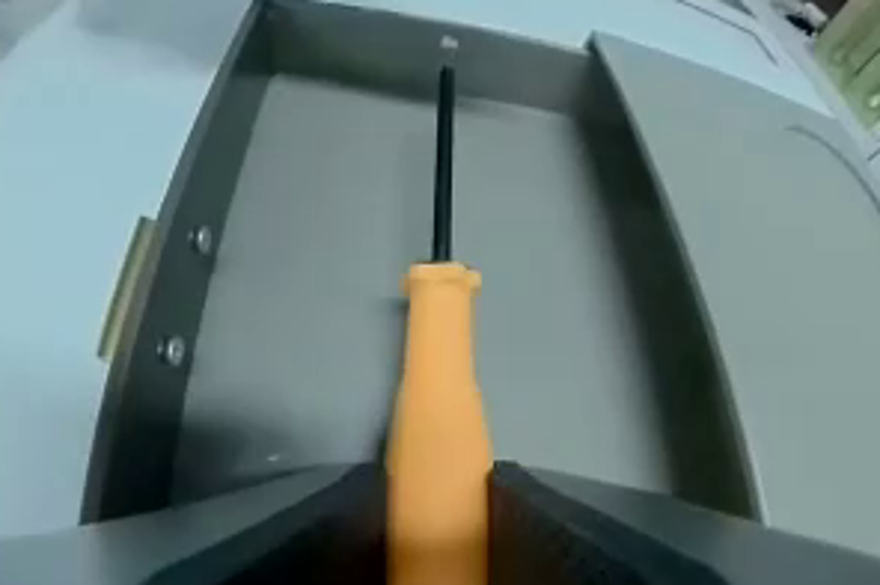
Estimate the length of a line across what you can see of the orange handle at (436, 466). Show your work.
Physical size ~ 2.5 cm
Edge pixels: (387, 466), (492, 466)
Size in the image = 492 - 387 = 105 px
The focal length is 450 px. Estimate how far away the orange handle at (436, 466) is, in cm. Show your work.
Depth = focal length * physical size / size in the image = 450 * 2.5 / 105 = 10.7 cm
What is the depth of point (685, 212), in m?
0.12
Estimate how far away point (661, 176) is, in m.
0.13
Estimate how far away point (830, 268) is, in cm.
13.1
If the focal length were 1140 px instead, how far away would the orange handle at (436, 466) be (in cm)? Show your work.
Depth = focal length * physical size / size in the image = 1140 * 2.5 / 105 = 27.1 cm
